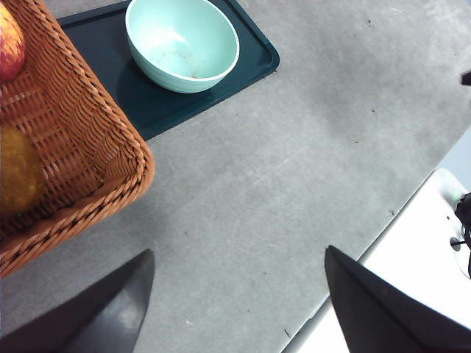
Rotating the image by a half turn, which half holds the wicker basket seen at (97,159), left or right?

right

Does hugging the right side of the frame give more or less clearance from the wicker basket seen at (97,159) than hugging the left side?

more

